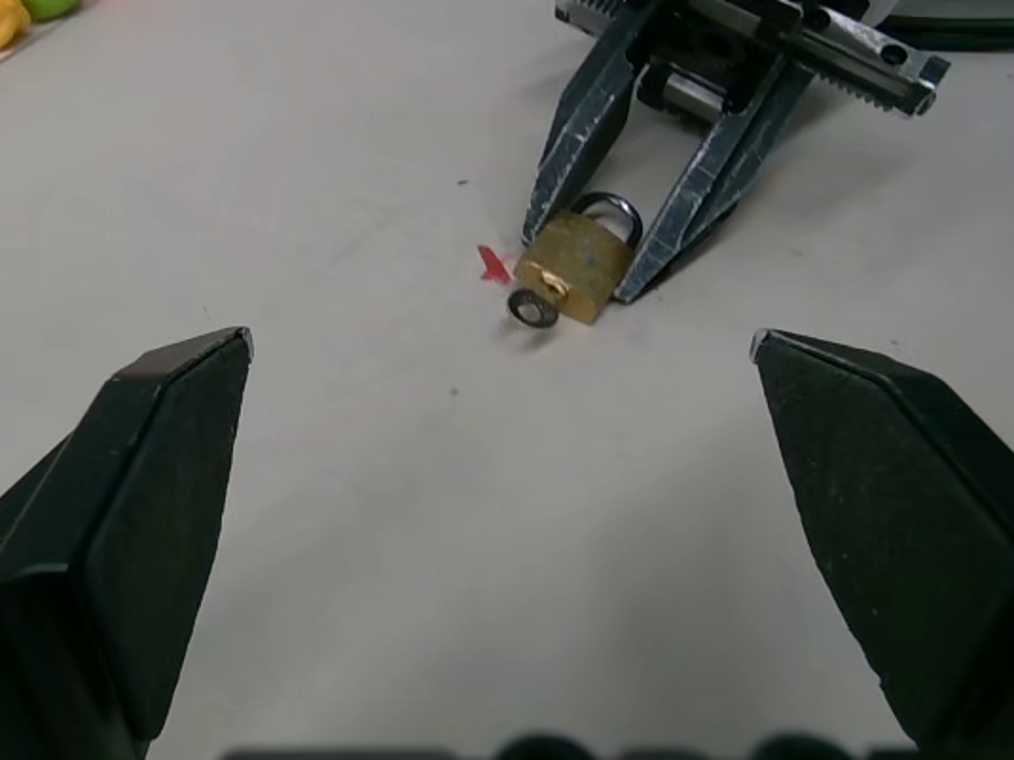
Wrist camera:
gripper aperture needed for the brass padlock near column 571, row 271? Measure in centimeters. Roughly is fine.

2 centimeters.

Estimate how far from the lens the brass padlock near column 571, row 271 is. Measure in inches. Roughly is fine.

7 inches.

